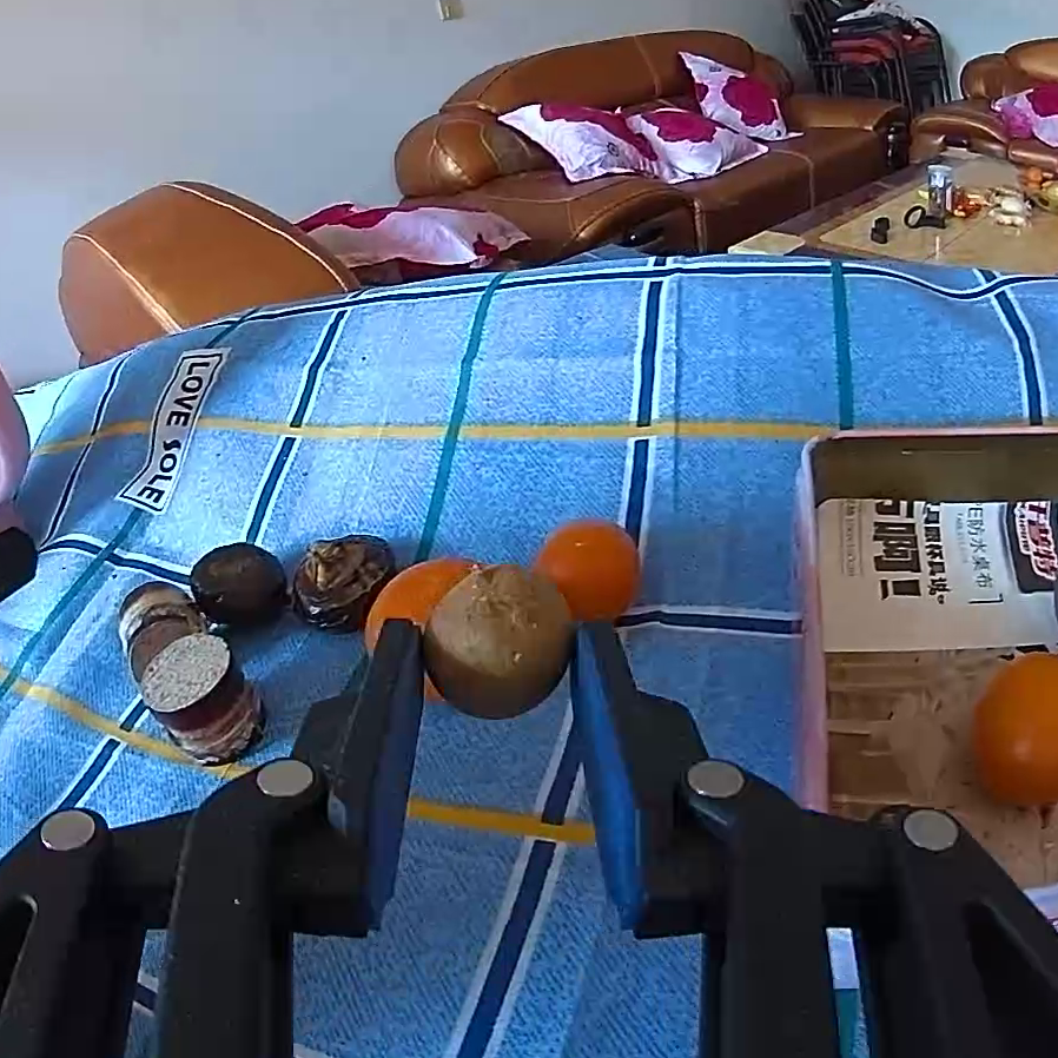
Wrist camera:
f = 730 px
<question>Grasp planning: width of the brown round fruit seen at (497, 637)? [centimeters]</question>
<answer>2.6 cm wide.</answer>
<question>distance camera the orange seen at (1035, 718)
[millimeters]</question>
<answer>I'd say 124 mm.</answer>
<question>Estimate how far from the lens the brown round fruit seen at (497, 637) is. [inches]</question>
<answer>The depth is 4.4 in.</answer>
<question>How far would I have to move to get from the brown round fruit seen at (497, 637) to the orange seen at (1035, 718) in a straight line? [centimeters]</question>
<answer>Approximately 13.0 cm.</answer>
